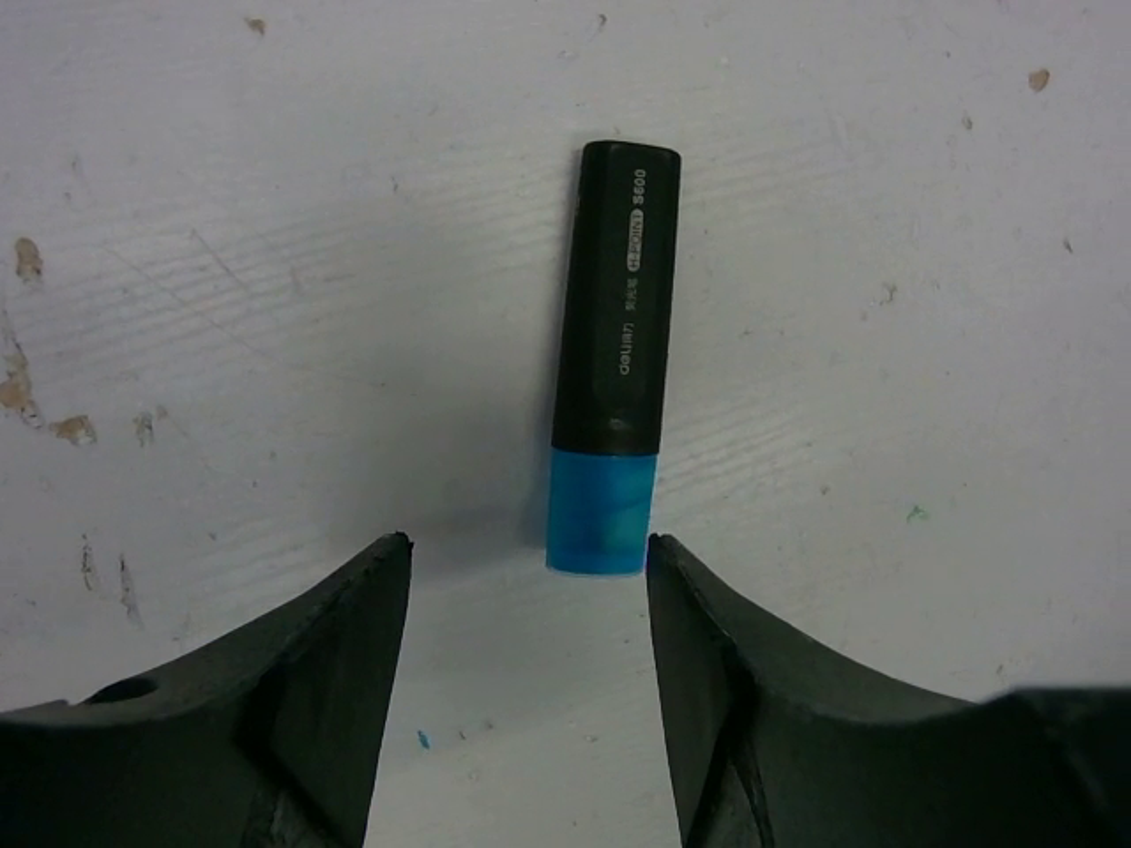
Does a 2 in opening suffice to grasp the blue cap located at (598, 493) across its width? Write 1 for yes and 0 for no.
1

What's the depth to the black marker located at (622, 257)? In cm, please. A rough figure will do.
16

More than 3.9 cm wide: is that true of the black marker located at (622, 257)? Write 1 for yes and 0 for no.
0

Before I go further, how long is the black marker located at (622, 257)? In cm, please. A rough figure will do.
10

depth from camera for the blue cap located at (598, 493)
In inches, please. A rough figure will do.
7

